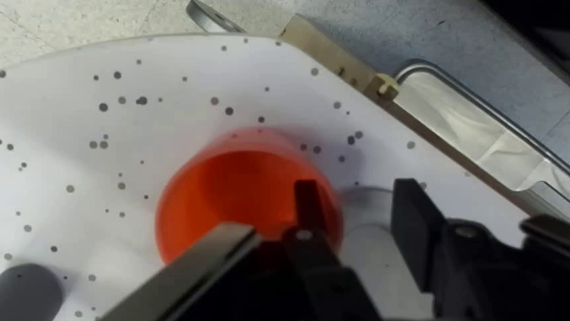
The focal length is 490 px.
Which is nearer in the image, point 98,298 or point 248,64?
point 248,64

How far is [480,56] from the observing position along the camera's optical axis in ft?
2.45

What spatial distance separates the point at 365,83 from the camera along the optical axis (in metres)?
0.20

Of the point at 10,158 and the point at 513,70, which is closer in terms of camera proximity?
the point at 10,158

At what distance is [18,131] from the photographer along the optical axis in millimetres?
179

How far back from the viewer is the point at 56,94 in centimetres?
17.5

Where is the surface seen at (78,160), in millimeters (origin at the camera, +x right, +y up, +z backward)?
(-78, 0, -183)

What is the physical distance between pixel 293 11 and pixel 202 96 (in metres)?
0.58

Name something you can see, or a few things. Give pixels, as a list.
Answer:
- cup [227,192]

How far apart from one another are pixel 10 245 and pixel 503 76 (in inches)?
28.96

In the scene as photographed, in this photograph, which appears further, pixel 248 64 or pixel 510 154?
pixel 510 154

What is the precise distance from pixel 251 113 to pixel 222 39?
0.03 metres

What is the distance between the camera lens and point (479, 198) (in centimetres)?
19.2

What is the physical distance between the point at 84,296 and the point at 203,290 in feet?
0.42

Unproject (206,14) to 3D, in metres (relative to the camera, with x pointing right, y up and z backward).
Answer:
(-0.046, 0.085, -0.283)

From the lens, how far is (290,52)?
0.566 feet

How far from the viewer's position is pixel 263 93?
177 millimetres

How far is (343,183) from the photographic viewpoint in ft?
0.62
